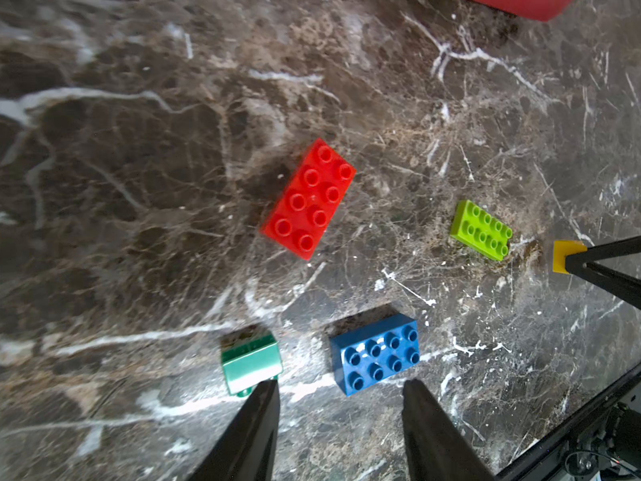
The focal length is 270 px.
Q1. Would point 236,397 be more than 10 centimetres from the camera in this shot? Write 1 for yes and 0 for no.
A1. 1

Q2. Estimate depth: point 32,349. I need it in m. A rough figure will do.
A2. 0.14 metres, roughly.

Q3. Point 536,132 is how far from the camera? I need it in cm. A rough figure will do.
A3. I'd say 27 centimetres.

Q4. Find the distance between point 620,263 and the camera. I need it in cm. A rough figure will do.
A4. It's roughly 35 centimetres from the lens.

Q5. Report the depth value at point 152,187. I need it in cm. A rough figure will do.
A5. Roughly 15 centimetres.

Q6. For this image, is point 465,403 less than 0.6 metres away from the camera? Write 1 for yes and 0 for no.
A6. 1

